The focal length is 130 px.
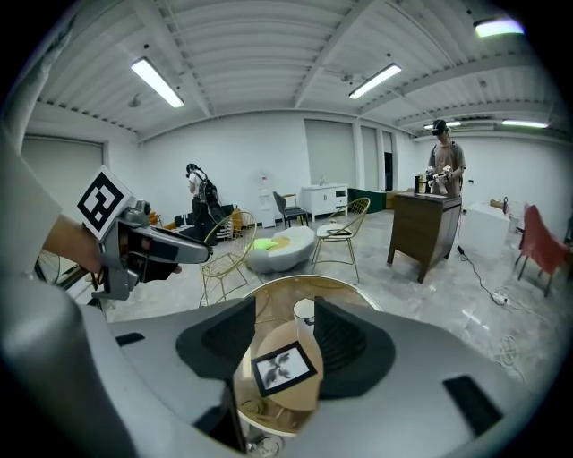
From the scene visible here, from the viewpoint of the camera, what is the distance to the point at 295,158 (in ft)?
9.50

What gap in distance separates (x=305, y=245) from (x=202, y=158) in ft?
9.52

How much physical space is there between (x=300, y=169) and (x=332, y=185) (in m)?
0.84

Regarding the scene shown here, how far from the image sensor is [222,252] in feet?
6.72

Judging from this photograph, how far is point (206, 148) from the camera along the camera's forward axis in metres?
2.41

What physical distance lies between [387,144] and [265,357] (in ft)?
18.35

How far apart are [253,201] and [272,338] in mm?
2797

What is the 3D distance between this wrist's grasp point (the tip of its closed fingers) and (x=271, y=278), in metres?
1.29

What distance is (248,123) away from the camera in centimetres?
242.6

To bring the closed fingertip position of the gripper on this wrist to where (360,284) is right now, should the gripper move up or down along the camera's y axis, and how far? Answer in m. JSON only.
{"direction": "down", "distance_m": 0.404}

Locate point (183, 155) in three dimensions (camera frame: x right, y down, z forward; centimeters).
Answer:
(-227.1, -172.5, 231.9)

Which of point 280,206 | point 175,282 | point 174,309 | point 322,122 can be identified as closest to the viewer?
point 174,309

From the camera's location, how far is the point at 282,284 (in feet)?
2.12

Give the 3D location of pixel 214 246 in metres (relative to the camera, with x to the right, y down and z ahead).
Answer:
(-1.322, 0.245, 2.327)

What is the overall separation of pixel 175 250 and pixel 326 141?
390.2cm

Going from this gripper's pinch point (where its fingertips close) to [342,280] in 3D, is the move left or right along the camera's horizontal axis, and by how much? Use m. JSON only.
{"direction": "right", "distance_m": 0.526}

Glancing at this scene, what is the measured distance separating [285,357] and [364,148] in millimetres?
4699

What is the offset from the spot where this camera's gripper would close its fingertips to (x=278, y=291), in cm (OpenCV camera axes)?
(-2.9, 23.6, 53.8)

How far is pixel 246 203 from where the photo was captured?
2.97 meters

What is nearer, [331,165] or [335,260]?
[335,260]

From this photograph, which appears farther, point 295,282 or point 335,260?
point 335,260

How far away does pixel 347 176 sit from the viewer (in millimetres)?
3440

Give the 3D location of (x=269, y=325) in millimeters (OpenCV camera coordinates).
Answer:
(-83, 474, 617)

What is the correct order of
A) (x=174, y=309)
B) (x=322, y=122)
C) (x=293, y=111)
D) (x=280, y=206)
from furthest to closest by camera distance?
(x=322, y=122), (x=293, y=111), (x=280, y=206), (x=174, y=309)

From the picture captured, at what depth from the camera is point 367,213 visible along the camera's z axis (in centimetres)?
311.8

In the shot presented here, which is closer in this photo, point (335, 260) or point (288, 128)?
point (335, 260)

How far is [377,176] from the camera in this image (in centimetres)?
363.3
